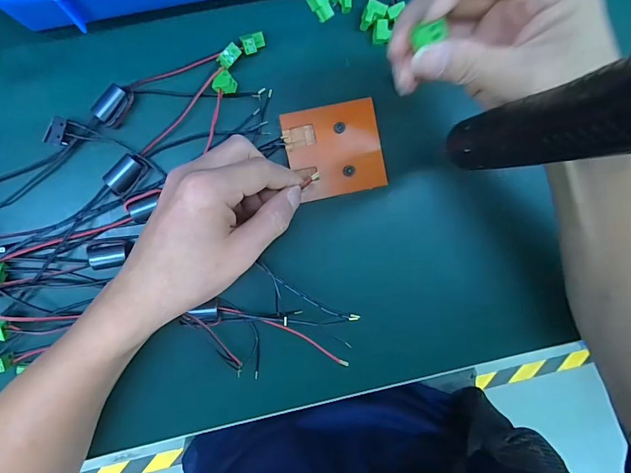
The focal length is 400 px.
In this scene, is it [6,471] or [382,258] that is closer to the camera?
[6,471]

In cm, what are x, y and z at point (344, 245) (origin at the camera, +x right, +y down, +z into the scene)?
(2.4, 0.7, 35.6)

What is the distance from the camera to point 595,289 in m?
0.313

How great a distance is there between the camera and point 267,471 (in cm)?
33.6

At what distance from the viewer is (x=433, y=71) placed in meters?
0.229

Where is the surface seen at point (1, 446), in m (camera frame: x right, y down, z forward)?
(-0.197, 0.132, 0.234)

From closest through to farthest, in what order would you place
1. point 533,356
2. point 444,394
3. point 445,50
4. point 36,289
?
point 445,50, point 36,289, point 444,394, point 533,356

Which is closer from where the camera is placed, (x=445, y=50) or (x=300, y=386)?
(x=445, y=50)

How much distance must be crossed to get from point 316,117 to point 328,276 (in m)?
0.134

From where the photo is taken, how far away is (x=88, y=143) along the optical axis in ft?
0.985

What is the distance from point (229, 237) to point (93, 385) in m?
0.131

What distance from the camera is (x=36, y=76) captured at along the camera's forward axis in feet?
0.939

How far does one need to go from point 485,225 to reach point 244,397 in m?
0.260

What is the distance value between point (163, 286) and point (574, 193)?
0.275 meters

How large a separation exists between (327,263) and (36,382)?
0.751ft

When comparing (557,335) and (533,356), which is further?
(533,356)

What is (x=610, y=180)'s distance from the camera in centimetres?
27.4

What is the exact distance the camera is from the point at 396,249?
37.2cm

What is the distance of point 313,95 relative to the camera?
13.16 inches

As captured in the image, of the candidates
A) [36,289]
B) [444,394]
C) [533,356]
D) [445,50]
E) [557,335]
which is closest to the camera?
[445,50]

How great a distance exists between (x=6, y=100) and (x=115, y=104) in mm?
87

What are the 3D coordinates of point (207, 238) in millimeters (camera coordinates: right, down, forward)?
(-66, 1, 241)

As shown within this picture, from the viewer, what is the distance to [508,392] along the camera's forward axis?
1116mm
